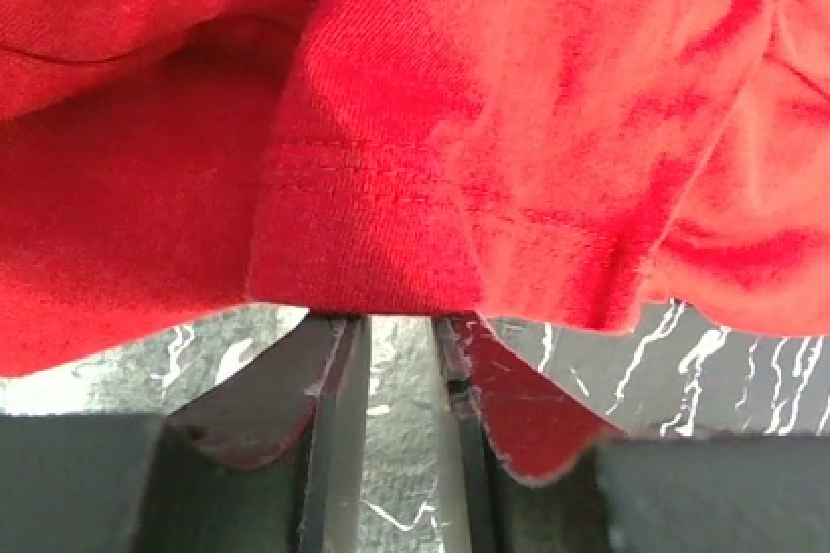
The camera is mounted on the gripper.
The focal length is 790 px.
how far left-right is the red cloth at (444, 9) relative to the hand
Probably 0.8 centimeters to the right.
What is the forward (approach-axis) distance from the jaw tips to the red cloth?
I'd say 3.0 centimeters.
